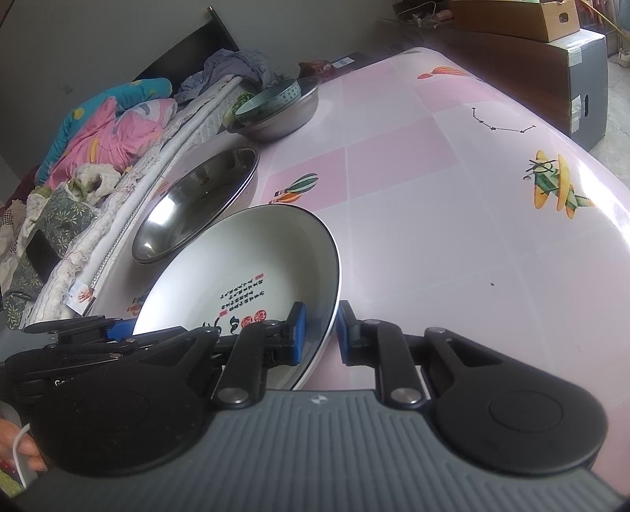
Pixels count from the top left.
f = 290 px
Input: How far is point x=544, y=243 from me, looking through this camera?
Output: about 13.9 cm
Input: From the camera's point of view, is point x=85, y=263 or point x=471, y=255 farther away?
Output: point x=85, y=263
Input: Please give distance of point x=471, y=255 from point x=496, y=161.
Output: about 9.5 cm
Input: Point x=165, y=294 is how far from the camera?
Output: about 20.4 cm
